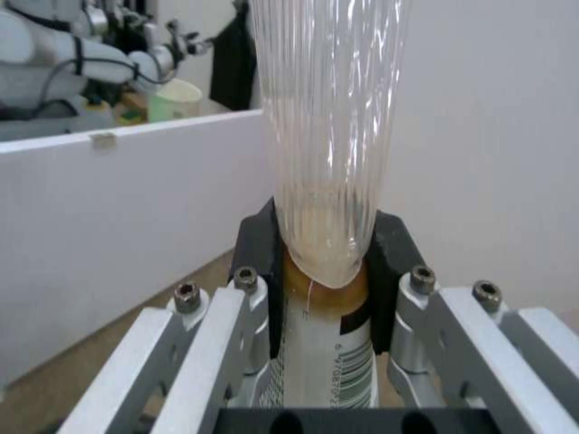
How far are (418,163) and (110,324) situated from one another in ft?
3.467

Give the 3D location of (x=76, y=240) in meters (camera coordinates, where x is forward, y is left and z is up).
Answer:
(0.633, 0.469, -0.039)

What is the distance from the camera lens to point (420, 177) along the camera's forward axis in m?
1.063

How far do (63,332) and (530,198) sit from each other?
4.288 feet

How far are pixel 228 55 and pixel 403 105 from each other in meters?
0.869

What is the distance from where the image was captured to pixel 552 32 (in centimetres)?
78.5

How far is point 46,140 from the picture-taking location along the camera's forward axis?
53.6 cm

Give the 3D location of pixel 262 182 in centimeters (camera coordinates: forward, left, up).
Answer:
(112.6, 10.9, 9.9)

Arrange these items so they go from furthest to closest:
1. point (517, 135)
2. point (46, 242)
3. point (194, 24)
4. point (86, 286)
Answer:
point (194, 24) > point (517, 135) > point (86, 286) > point (46, 242)

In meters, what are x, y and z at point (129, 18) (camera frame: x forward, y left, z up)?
(1.193, 0.666, 0.615)

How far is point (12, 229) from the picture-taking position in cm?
53.2

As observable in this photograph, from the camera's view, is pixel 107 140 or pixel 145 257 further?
pixel 145 257

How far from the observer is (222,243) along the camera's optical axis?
105.9 centimetres

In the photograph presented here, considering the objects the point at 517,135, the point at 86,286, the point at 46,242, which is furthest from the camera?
the point at 517,135

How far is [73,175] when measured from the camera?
0.582 meters

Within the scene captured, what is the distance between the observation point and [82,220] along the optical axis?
628 mm

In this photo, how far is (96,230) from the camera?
660 millimetres

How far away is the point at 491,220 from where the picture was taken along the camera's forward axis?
958 millimetres

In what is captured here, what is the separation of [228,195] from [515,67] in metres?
0.916

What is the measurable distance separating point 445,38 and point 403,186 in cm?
39.1

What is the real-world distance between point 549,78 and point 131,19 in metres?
1.466

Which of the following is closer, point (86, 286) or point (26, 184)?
point (26, 184)

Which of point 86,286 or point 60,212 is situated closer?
point 60,212
